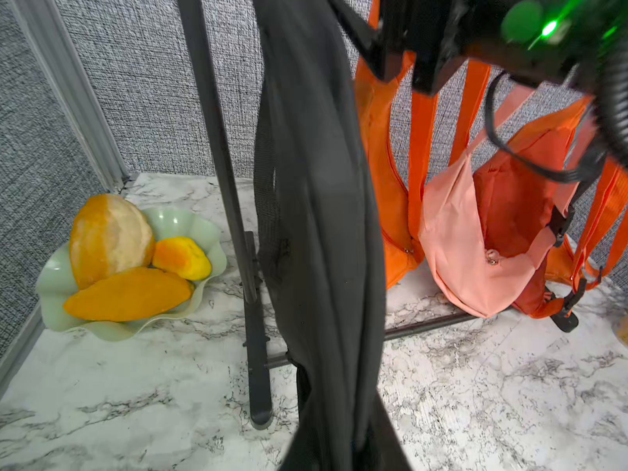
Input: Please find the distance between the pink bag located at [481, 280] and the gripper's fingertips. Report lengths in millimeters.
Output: 403 mm.
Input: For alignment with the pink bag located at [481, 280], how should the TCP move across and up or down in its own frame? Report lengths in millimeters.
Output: Right 230 mm; down 159 mm.
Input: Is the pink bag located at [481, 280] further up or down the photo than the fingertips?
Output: Up.
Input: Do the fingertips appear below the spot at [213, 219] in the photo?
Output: Yes.
